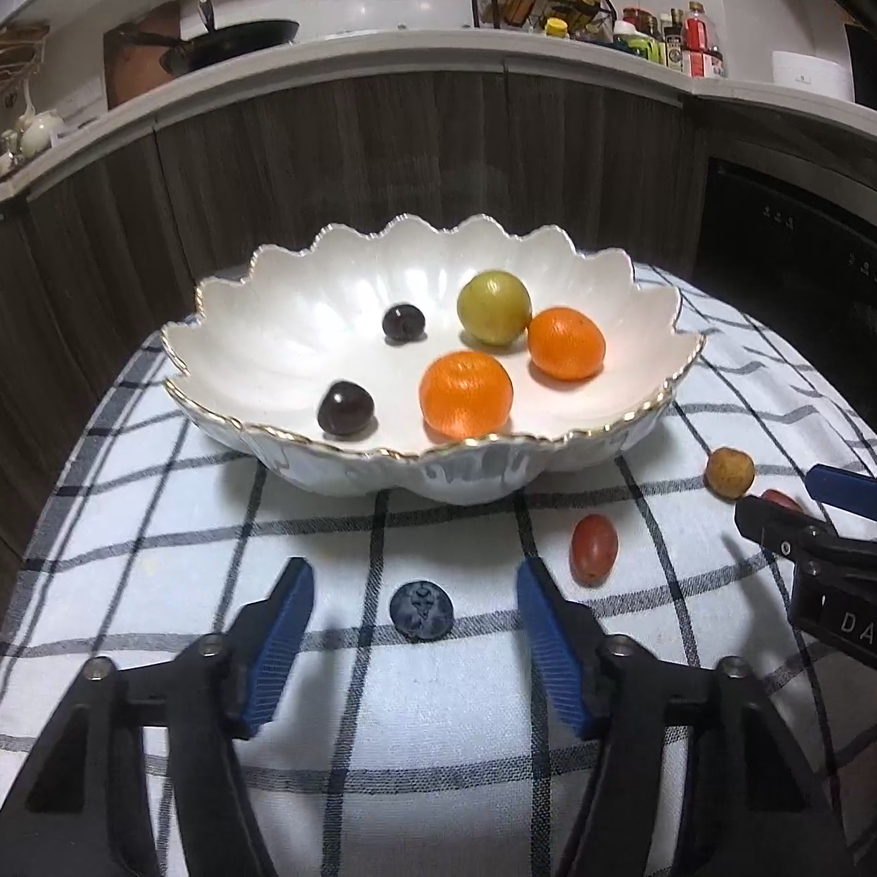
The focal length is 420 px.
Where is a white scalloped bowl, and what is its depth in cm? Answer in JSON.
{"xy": [268, 342], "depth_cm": 25.7}
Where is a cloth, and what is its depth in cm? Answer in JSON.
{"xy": [403, 759], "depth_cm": 10.6}
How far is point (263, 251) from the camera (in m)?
0.264
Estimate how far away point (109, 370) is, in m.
0.754
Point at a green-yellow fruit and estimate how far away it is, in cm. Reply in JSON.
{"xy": [492, 303], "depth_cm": 23.5}
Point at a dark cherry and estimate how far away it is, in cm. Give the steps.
Position in the image: (346, 409)
Opposite edges: (334, 435), (358, 386)
Apparent size = sqrt((358 - 334)^2 + (435 - 386)^2) = 55 px
True size ≈ 2.7 cm
Depth = focal length * true size / apparent size = 420 * 2.7 / 55 = 20.6 cm
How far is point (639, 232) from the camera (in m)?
0.640
